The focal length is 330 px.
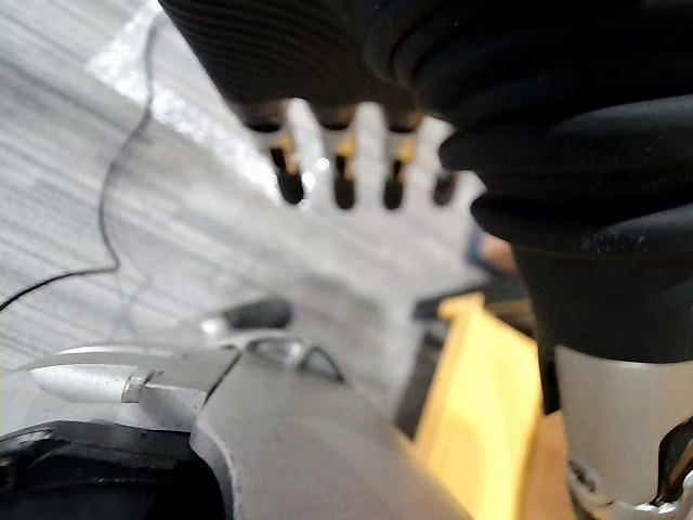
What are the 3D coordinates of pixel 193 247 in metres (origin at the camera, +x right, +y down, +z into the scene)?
(-0.276, -0.039, 0.554)

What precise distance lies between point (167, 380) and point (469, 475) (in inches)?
16.10

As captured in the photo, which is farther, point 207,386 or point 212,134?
point 212,134

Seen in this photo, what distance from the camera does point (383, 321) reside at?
644mm

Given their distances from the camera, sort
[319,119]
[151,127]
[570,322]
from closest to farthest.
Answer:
[570,322] < [319,119] < [151,127]

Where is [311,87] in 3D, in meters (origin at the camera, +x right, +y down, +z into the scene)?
(-0.012, -0.051, 0.090)

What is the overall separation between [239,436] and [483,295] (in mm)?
433

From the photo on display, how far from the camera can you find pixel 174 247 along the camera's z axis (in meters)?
0.546

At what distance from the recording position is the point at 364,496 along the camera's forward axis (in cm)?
10.2

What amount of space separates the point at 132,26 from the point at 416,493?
2.613 ft

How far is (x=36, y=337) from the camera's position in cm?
47.1

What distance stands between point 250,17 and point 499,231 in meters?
0.069

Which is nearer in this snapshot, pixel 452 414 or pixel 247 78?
pixel 247 78

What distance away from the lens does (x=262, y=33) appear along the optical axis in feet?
0.236

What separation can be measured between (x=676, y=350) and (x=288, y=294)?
22.05 inches

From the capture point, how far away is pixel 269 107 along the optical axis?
0.099m

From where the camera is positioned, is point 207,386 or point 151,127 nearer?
point 207,386

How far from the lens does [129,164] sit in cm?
54.0

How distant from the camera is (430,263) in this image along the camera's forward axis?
0.698 meters

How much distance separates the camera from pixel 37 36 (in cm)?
51.5

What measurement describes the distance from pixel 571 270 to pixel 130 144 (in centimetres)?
67.1

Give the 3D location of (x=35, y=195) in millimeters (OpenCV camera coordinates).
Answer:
(-488, -114, 492)

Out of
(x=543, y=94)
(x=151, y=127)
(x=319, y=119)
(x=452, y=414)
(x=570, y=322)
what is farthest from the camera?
(x=151, y=127)
